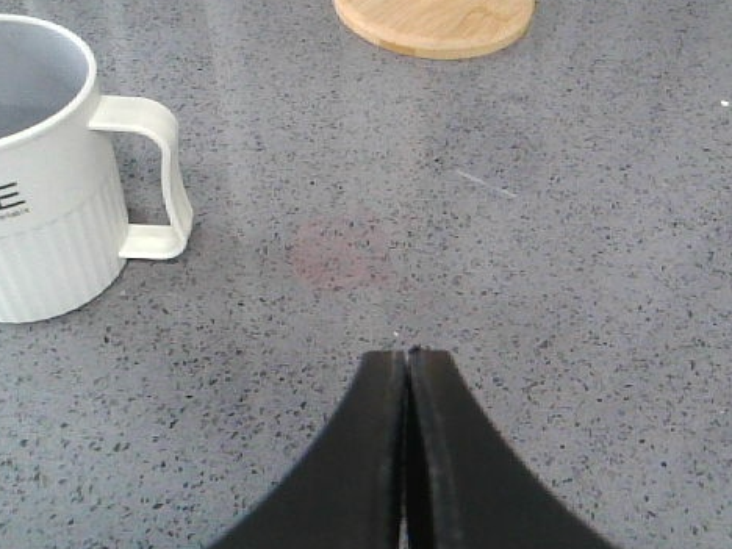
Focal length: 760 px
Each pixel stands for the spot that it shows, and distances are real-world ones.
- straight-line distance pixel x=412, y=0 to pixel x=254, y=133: 14.7 centimetres.
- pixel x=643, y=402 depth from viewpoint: 30.7 centimetres.
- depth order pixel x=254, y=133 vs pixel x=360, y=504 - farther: Pixel x=254, y=133.
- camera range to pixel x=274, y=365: 31.4 centimetres.
